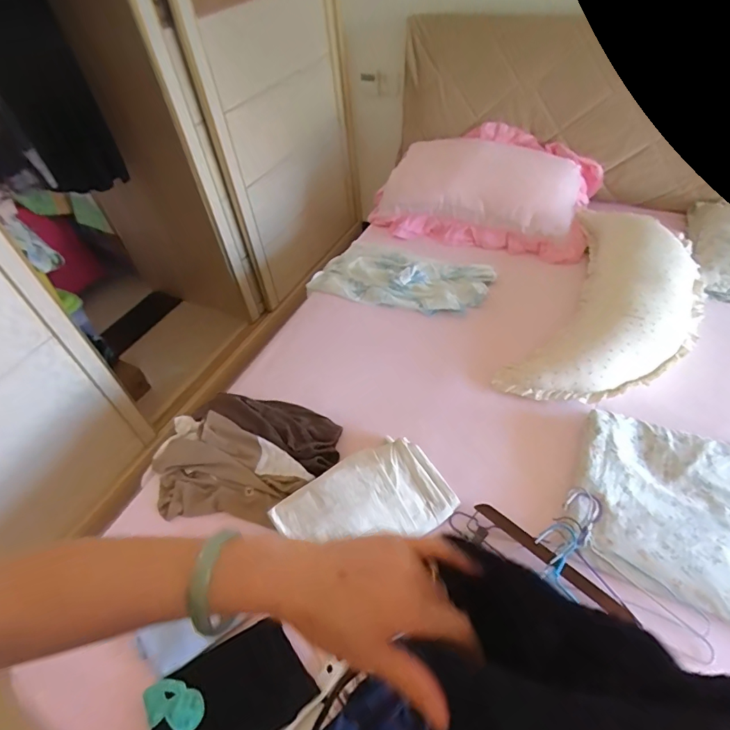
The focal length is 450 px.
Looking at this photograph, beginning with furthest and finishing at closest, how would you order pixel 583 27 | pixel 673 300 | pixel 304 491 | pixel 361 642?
pixel 583 27, pixel 673 300, pixel 304 491, pixel 361 642

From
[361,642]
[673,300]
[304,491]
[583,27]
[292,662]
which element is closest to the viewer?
[361,642]

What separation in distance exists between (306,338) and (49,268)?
3.150 feet

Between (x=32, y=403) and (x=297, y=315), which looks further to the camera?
(x=297, y=315)

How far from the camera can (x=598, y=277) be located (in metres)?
1.296

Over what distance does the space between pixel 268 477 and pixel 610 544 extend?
0.679m

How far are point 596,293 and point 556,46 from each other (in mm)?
841

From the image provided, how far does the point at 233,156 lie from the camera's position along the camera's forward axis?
1638 mm

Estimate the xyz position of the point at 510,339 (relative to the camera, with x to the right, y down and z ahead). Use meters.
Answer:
(0.401, -0.070, 1.240)

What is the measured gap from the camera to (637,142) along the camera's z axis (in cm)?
147.1

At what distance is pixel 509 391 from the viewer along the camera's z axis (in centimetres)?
109.8

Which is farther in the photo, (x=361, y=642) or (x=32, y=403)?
(x=32, y=403)

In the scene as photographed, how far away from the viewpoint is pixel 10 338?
1.042 m

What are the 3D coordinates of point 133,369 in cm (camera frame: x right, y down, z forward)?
(-89.4, 1.7, 173.8)

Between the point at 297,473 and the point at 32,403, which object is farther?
the point at 32,403

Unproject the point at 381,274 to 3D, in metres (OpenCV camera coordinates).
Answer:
(0.052, -0.287, 1.434)

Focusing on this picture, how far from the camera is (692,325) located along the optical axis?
108.0 cm

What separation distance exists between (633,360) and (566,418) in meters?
0.192

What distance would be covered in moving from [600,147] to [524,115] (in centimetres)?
28.6

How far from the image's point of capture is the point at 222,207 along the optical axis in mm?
1667

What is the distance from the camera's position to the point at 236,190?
1680 mm

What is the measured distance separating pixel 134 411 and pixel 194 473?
55.7 centimetres

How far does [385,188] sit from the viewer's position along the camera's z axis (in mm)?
1668
